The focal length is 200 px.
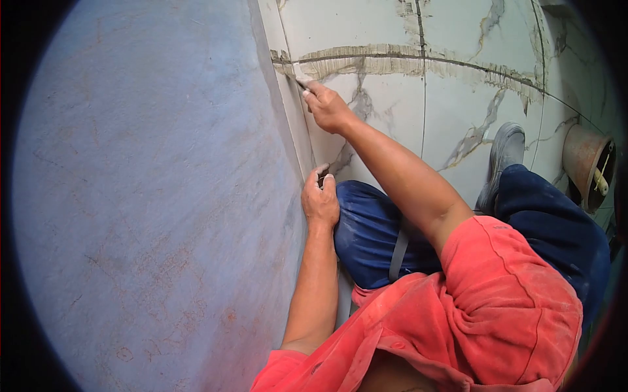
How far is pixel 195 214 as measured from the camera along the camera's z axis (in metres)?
0.17

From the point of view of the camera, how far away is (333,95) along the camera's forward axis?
0.34 m

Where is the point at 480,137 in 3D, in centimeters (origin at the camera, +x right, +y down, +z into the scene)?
(39.1, -14.0, 37.0)

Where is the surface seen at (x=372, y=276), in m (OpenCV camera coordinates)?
(0.108, 0.175, 0.398)

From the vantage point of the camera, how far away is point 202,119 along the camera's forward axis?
0.17 meters

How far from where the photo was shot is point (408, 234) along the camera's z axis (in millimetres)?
368

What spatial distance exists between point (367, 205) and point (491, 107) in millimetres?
398

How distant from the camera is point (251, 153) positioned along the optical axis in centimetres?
26.4

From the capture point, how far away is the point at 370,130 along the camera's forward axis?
324 millimetres

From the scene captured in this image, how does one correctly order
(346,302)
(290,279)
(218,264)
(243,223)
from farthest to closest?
(346,302) > (290,279) > (243,223) > (218,264)

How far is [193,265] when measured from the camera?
0.512 feet

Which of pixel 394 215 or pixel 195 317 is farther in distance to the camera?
pixel 394 215

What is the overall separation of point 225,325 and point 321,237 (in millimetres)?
225

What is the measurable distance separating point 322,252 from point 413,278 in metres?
0.17

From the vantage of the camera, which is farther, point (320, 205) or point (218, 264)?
point (320, 205)

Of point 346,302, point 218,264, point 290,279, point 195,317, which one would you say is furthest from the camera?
point 346,302

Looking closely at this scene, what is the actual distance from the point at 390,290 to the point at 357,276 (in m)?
0.17

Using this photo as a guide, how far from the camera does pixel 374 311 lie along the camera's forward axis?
22.9 cm

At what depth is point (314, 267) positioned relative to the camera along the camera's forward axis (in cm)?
34.4

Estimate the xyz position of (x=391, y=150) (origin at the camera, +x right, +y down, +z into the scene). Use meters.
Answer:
(0.110, -0.070, 0.303)

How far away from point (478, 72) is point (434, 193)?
0.33 meters

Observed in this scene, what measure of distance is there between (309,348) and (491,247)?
1.032 feet

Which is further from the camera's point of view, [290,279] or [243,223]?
[290,279]
